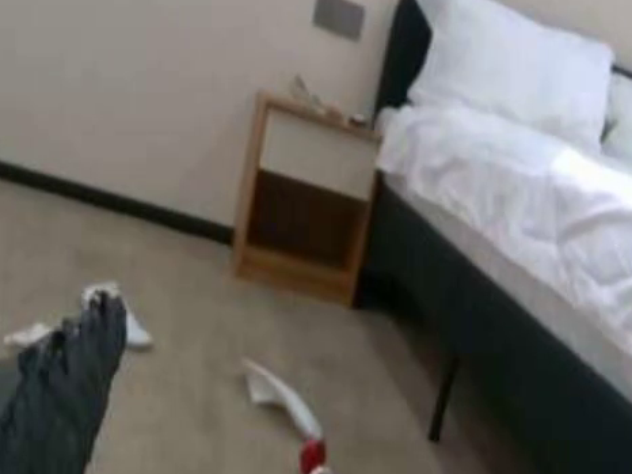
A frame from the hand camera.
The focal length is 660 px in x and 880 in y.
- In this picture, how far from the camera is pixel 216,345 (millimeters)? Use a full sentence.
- The camera is separated from pixel 216,345 by 1624 mm.
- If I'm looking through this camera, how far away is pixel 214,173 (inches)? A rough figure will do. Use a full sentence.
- The distance from the camera to pixel 214,173 is 93 in.
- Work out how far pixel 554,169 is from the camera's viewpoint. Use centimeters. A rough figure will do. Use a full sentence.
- The depth of pixel 554,169 is 121 cm.
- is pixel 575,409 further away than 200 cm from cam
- nope
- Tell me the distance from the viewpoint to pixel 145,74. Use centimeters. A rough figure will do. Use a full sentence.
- The estimated depth of pixel 145,74 from the camera is 228 cm.
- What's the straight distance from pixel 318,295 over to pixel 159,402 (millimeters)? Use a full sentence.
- The estimated distance from pixel 159,402 to pixel 318,295 is 942 mm.
